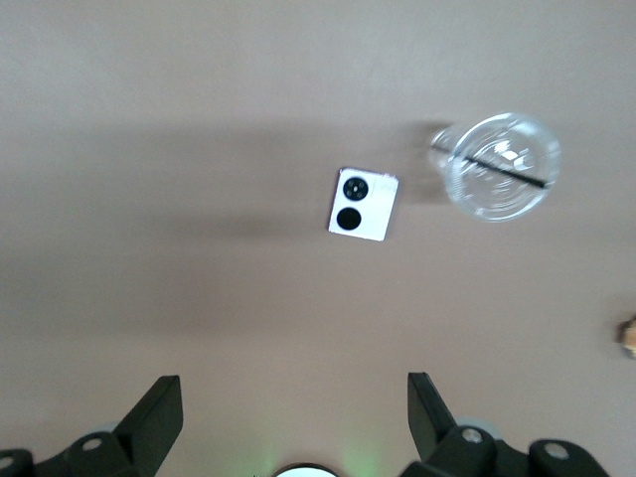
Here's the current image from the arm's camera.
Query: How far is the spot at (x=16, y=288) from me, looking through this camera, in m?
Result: approx. 0.551 meters
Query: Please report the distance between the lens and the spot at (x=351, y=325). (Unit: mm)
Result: approx. 563 millimeters
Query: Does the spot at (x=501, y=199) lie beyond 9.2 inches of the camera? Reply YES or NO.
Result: YES
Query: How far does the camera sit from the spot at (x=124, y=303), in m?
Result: approx. 0.557 meters
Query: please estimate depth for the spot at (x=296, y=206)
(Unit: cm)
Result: approx. 50.2 centimeters
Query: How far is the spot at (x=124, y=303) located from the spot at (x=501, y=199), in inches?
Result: approx. 20.2 inches
